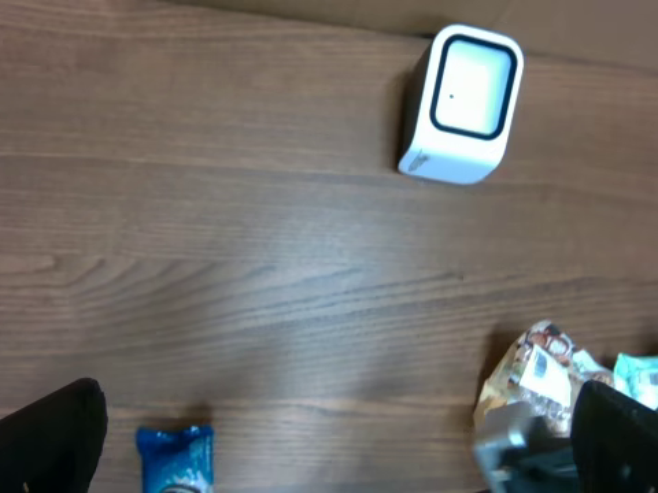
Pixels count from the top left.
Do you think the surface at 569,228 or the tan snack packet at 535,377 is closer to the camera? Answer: the tan snack packet at 535,377
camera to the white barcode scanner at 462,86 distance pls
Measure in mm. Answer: 393 millimetres
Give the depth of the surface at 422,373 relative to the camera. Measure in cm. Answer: 42.2 centimetres
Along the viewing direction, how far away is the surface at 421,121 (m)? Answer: 0.394 metres
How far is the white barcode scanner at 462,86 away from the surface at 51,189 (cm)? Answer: 37.2 centimetres
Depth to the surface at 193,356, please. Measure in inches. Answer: 15.2 inches
